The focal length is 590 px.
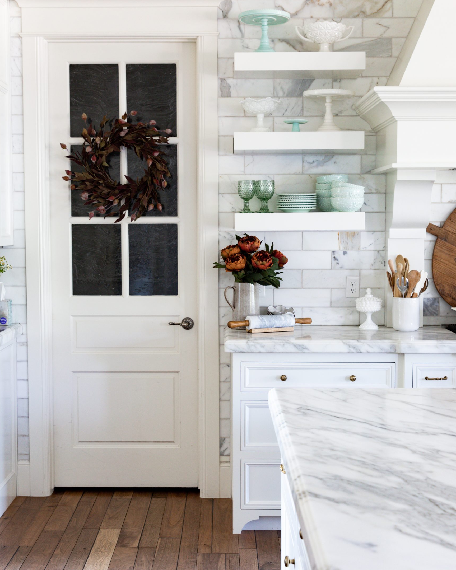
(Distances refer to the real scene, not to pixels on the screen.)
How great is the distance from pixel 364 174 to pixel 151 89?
121 cm

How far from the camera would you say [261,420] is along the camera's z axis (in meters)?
2.75

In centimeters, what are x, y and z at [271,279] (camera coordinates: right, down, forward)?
(22, -3, 293)

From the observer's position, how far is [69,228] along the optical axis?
10.4 ft

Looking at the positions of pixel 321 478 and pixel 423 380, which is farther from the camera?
pixel 423 380

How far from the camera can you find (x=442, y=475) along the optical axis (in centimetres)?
113

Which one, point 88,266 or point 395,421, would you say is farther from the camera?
point 88,266

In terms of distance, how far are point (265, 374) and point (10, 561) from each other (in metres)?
1.36

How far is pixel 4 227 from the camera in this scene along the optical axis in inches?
116

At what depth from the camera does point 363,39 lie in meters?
3.04

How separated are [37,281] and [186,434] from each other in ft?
3.76

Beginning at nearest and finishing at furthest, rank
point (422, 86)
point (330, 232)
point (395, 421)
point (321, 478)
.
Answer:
1. point (321, 478)
2. point (395, 421)
3. point (422, 86)
4. point (330, 232)

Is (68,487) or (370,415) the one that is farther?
(68,487)

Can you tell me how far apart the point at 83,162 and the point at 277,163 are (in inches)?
39.8

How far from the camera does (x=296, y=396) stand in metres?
1.63

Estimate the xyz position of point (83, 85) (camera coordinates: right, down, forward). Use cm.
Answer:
(-76, -106, 311)

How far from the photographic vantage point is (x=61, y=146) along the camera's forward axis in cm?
303

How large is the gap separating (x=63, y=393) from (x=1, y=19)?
1.95 meters

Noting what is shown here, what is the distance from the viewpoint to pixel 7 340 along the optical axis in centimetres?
296

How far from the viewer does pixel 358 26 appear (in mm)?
3037

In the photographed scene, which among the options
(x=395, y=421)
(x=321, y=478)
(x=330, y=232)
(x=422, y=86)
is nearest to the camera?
(x=321, y=478)

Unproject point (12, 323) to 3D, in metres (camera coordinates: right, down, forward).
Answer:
(-1.15, 0.20, 3.16)

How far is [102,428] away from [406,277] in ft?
5.88
